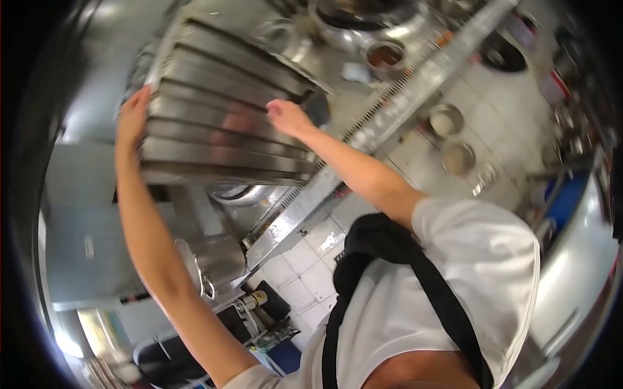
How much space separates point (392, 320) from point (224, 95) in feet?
1.893

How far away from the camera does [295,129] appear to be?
16.10 inches

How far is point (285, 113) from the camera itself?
1.350ft

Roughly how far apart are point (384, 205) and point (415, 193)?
0.063 m

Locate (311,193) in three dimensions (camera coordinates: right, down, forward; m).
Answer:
(-0.030, 0.003, 0.690)

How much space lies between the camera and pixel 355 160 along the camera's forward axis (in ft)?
1.220

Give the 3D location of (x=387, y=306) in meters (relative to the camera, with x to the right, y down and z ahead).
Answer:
(0.075, 0.128, 0.190)

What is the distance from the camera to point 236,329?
49.53 inches

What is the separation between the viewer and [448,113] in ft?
3.231

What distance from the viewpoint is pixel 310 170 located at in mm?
767

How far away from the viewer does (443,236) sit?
19.3 cm

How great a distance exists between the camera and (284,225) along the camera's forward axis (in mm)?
766

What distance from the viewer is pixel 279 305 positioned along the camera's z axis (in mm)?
1786

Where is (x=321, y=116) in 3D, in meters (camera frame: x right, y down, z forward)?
(0.002, -0.266, 0.673)

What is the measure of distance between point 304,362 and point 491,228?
0.856ft
